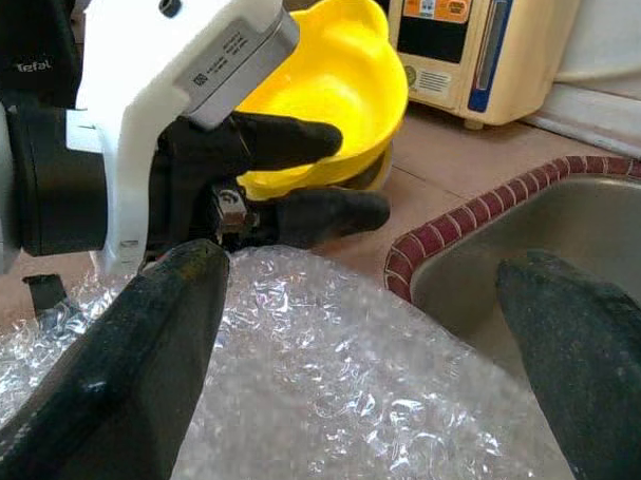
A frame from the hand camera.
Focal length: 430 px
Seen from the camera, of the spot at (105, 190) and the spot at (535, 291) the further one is the spot at (105, 190).
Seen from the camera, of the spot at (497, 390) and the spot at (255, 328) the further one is the spot at (255, 328).
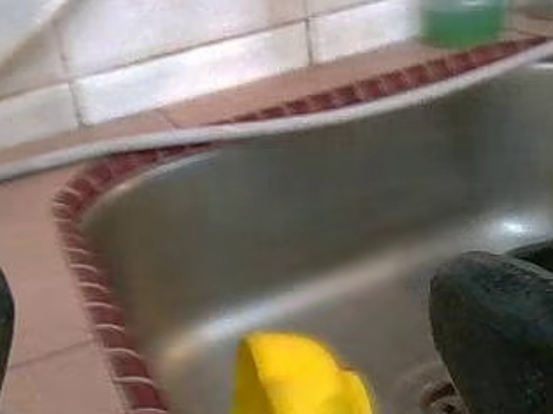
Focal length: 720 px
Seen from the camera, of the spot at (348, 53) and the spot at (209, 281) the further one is the spot at (348, 53).
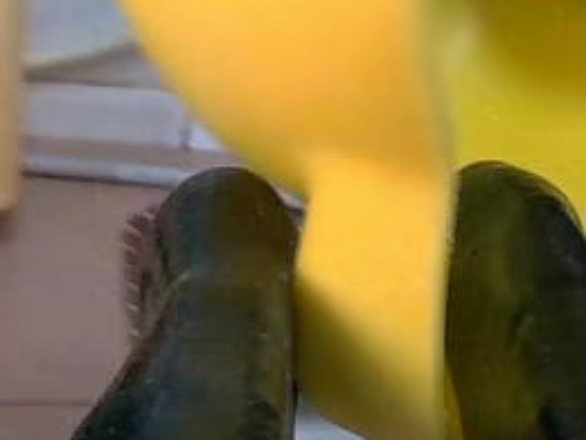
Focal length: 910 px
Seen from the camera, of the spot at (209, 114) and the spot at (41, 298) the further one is the spot at (41, 298).
